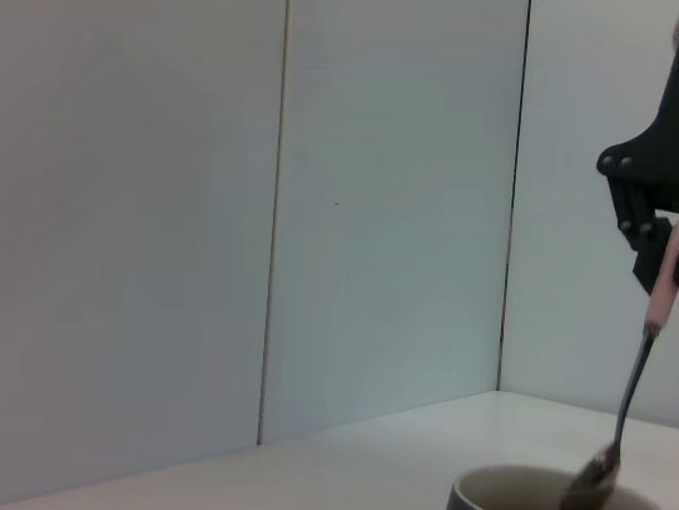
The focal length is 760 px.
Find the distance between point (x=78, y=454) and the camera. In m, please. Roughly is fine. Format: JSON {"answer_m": 0.53}
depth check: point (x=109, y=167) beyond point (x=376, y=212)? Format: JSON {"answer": false}
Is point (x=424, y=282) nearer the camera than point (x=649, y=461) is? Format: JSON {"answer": false}
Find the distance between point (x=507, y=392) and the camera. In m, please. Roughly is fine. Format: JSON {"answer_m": 0.96}
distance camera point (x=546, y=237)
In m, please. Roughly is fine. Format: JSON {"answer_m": 0.94}
